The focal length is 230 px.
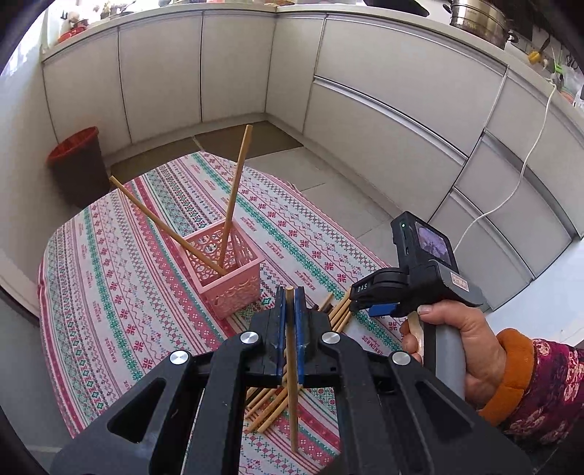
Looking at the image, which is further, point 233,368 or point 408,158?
point 408,158

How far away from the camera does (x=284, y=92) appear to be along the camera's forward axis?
3.298 ft

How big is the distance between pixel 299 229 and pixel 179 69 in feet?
3.292

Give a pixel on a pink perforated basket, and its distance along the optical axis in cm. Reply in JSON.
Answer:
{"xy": [234, 285], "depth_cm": 23.4}

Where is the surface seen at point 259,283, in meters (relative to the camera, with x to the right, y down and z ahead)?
(-0.040, 0.055, 0.270)

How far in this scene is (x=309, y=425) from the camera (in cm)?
20.2

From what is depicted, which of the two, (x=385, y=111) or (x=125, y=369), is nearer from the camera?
(x=125, y=369)

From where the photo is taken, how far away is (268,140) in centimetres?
113.0

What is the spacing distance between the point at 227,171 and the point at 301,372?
48.6 cm

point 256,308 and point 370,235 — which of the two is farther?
point 370,235

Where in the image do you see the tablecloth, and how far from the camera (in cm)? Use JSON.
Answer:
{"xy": [110, 292], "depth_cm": 26.2}

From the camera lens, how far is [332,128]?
0.876 m

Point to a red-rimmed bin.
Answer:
[79,164]

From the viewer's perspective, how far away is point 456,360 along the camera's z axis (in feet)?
0.383

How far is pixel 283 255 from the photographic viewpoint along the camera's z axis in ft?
1.177

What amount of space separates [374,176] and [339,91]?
14.83 inches

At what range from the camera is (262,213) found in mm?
412

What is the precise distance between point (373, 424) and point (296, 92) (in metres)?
1.178

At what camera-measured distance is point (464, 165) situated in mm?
494

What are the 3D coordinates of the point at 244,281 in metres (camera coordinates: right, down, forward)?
(-0.054, 0.048, 0.246)

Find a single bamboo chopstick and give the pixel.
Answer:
(291, 369)
